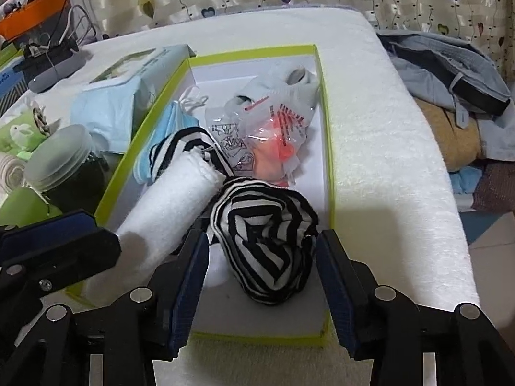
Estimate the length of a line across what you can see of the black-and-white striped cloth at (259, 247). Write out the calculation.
Actual size ≈ 6.2 cm
Opposite edges: (251, 297), (270, 184)
Size in the image = √((270 − 251)² + (297 − 184)²) = 115 px
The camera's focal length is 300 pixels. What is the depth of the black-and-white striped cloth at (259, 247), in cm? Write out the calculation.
Distance from the camera = focal length × actual size ÷ size in the image = 300 × 6.2 ÷ 115 = 16.2 cm
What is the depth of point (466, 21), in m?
0.585
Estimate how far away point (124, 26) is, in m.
0.667
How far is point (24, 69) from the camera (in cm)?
45.5
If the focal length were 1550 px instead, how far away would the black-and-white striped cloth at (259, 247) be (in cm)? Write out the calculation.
Distance from the camera = focal length × actual size ÷ size in the image = 1550 × 6.2 ÷ 115 = 83.6 cm
